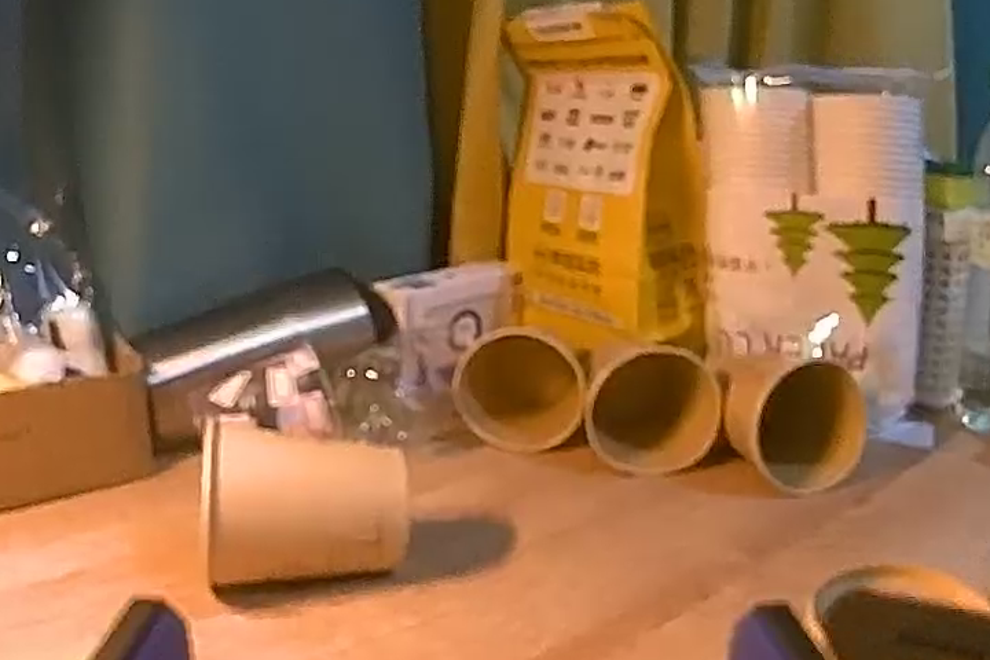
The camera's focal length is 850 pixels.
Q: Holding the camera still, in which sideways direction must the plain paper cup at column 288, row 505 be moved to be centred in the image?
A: right
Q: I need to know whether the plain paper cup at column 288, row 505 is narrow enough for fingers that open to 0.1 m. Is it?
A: Yes.
